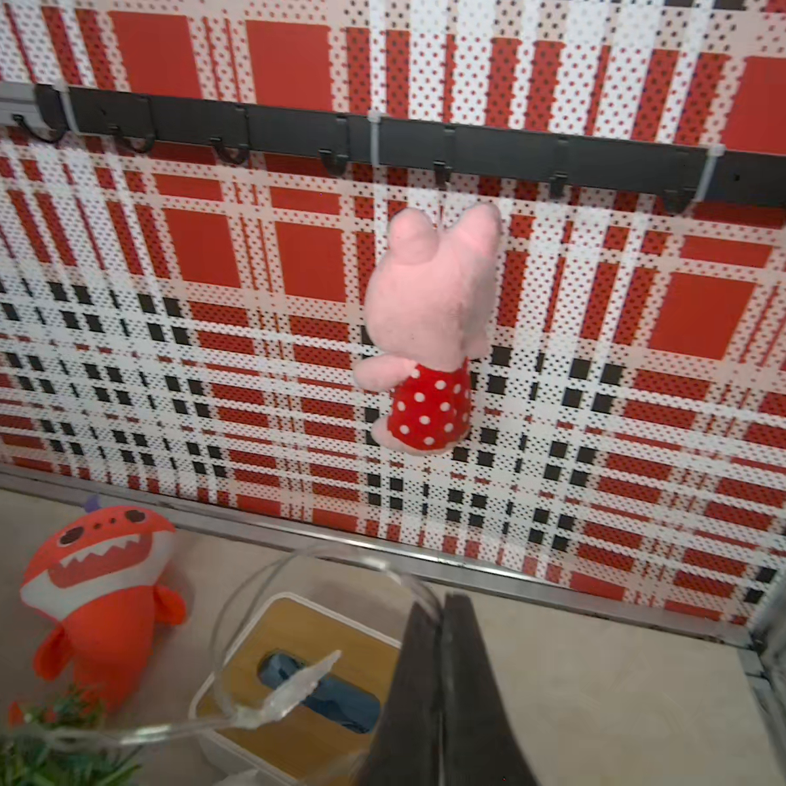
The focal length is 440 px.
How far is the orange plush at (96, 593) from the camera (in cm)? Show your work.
True size ≈ 13.8 cm
Edge pixels: (38, 551), (153, 634)
Apparent size = √((153 − 38)² + (634 − 551)²) = 142 px
Distance = focal length × true size ÷ apparent size = 440 × 13.8 ÷ 142 = 42.8 cm
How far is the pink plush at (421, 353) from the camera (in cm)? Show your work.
True size ≈ 17.1 cm
Edge pixels: (406, 452), (441, 232)
Apparent size = √((441 − 406)² + (452 − 232)²) = 223 px
Distance = focal length × true size ÷ apparent size = 440 × 17.1 ÷ 223 = 33.7 cm
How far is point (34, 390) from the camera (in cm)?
59.4
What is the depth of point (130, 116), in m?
0.350
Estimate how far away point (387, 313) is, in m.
0.329
